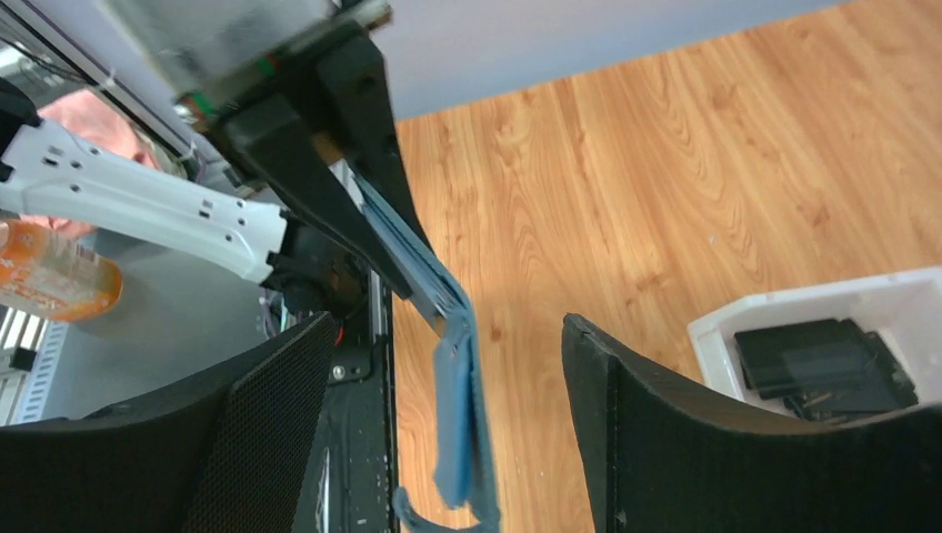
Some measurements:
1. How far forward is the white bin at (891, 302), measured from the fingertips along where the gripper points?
5.9 inches
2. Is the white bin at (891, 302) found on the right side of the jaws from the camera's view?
yes
